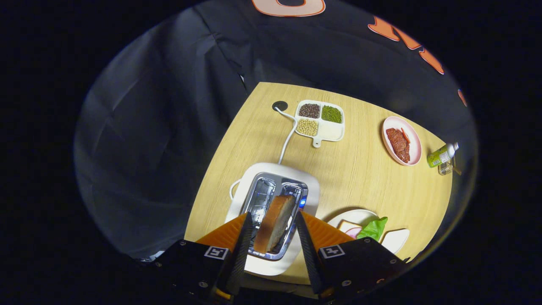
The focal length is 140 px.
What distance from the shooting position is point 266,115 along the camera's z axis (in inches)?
17.97

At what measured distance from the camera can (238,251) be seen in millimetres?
70

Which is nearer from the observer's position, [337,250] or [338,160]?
[337,250]

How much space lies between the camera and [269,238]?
12.2 cm

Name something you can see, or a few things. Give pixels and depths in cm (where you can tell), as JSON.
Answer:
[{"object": "pink plate", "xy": [402, 140]}, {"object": "divided white dish", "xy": [320, 120], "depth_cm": 39.6}, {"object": "green bottle", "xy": [441, 155]}, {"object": "light wooden table", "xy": [360, 177], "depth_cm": 33.0}, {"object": "leafy greens", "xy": [374, 228], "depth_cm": 22.7}, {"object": "white cord", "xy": [288, 139]}]

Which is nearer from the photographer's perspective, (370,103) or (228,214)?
(228,214)

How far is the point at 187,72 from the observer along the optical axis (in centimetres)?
43.7

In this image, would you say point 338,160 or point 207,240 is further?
point 338,160

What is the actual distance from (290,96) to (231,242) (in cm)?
53.3

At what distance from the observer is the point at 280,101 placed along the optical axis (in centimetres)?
47.2

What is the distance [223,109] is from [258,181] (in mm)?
709

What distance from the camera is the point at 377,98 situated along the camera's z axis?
0.432m

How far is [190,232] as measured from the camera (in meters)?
0.338

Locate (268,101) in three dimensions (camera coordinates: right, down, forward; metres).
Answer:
(-0.022, -0.246, 0.483)

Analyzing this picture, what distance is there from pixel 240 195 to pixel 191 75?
680 millimetres

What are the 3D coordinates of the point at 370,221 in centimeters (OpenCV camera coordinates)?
(25.4, 19.1, 26.4)

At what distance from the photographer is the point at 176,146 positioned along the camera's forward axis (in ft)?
1.911

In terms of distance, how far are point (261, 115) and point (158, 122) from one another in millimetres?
492
